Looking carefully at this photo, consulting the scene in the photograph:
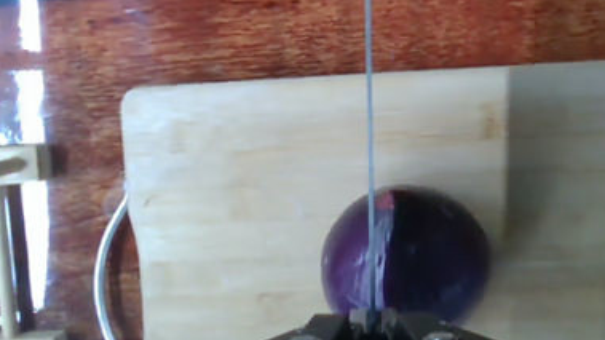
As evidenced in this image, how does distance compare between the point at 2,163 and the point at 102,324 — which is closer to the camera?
the point at 2,163

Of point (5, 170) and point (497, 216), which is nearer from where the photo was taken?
point (497, 216)

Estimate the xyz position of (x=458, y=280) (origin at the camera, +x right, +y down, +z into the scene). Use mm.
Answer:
(68, 48, 313)

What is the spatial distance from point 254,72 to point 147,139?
70 mm

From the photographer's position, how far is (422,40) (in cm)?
39.9

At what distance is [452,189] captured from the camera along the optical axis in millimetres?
388

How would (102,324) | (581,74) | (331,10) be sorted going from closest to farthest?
(581,74) → (331,10) → (102,324)

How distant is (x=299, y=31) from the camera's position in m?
0.411

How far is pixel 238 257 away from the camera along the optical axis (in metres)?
0.414

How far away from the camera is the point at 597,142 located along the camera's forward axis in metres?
0.371

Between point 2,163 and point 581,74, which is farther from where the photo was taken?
point 2,163

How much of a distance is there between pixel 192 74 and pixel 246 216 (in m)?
0.089

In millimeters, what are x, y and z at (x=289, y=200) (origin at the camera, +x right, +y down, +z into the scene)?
(-7, 17, 405)

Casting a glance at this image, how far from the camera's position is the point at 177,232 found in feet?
1.374

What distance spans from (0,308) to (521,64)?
33.3 cm

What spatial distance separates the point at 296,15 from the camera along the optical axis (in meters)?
0.410

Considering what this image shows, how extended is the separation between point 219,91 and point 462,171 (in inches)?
5.55

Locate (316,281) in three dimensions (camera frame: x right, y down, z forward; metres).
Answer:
(0.008, 0.062, 0.408)

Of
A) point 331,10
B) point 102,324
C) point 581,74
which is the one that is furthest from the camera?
point 102,324

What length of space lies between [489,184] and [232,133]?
0.145 m

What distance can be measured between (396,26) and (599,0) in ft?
0.372

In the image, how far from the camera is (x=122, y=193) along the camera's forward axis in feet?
1.444

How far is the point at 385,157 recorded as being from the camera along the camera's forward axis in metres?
0.393
